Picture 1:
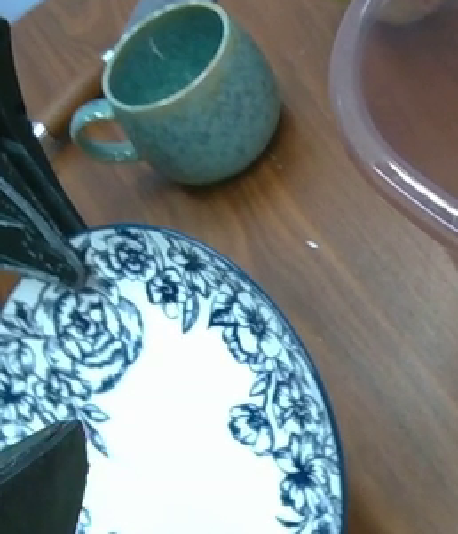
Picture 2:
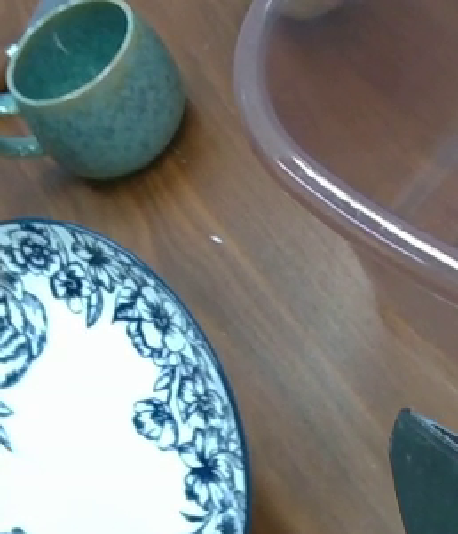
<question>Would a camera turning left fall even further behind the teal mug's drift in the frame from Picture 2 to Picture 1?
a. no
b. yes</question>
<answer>b</answer>
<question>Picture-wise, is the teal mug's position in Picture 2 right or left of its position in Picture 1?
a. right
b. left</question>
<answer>b</answer>
